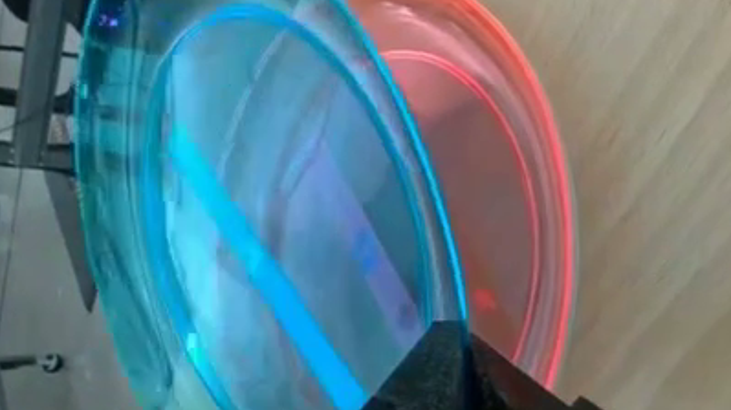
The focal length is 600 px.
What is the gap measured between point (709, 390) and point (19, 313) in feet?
16.304

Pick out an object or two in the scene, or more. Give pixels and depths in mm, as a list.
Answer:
- red dish [512,211]: 142 mm
- cyan dish [255,202]: 165 mm

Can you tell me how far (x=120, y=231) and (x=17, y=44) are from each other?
2792mm

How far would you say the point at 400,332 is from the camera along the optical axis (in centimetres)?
13.7

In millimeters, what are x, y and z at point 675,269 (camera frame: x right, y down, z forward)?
(64, 13, 118)

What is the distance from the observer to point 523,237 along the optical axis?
0.458ft

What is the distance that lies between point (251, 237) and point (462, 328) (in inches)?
3.19

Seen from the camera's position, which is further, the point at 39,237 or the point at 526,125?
the point at 39,237

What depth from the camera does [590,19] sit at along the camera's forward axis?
0.133 meters

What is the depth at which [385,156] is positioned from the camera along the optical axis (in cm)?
13.8

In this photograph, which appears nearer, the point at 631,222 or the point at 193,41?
the point at 631,222

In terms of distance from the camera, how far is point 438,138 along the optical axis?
163mm

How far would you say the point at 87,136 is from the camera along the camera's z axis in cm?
19.1

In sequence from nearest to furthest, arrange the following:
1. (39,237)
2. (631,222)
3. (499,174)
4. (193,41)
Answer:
(631,222) < (499,174) < (193,41) < (39,237)

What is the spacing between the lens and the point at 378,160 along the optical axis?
0.459 ft

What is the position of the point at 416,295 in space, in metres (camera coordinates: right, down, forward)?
(0.012, 0.021, 0.134)

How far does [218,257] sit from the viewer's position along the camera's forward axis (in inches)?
6.78

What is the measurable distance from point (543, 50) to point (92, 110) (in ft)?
0.444
